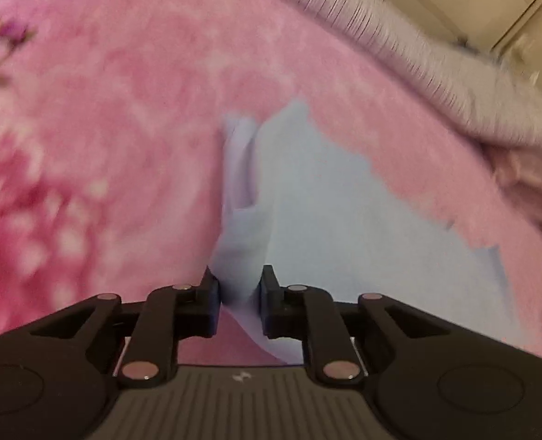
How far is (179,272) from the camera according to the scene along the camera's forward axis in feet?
0.652

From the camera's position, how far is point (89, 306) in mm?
83

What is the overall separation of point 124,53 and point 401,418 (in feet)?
1.113

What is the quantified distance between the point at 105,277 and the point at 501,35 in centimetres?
266.1

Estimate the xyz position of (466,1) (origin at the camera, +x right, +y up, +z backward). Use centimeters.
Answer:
(132.3, 138.0, -163.8)

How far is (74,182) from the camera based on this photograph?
0.183m

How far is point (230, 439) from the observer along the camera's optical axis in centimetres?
4.8

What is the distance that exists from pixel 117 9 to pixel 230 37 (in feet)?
0.541

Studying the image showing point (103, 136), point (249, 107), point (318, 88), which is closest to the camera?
point (103, 136)

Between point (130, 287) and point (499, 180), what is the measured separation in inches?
41.55

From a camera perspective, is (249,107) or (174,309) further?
(249,107)

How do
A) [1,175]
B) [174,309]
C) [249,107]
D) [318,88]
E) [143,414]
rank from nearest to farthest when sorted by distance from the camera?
[143,414] < [174,309] < [1,175] < [249,107] < [318,88]

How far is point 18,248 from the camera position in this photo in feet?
0.471

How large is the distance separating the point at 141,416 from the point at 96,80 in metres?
0.268

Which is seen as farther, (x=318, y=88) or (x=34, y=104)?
(x=318, y=88)

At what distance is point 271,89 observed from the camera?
0.398m

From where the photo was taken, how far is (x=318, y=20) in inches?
27.93

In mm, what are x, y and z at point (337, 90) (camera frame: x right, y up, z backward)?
(111, 209, -525)

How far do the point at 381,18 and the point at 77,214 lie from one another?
2.739ft

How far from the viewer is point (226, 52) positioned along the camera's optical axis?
0.391 metres

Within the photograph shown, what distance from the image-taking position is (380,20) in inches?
28.21

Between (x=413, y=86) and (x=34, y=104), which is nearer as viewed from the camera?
(x=34, y=104)

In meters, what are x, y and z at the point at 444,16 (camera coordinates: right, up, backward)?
(1.182, 1.297, -1.756)
